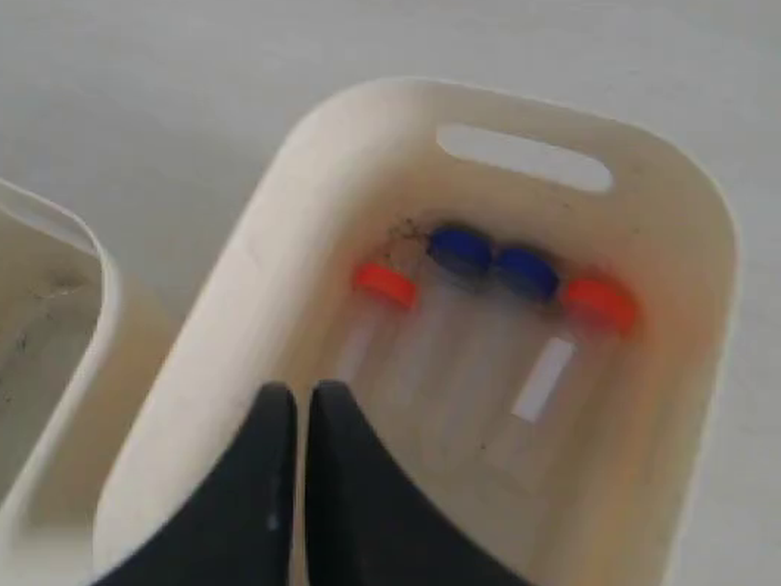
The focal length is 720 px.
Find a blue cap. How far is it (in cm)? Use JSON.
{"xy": [520, 268], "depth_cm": 38.5}
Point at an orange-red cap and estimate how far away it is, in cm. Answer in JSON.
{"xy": [376, 279], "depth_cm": 40.5}
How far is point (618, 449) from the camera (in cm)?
35.2
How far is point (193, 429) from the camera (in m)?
0.301
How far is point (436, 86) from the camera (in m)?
0.310
